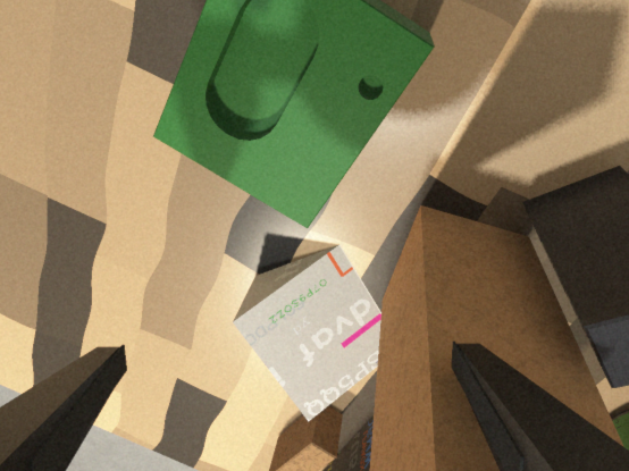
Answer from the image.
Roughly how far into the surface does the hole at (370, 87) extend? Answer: 0.4cm
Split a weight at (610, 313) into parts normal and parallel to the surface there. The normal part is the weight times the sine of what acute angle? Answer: 2°
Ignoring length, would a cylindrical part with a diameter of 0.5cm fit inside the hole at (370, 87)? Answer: Yes
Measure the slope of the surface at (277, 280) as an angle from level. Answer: 90°
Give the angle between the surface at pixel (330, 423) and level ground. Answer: 90°
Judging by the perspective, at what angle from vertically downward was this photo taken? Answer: 34°
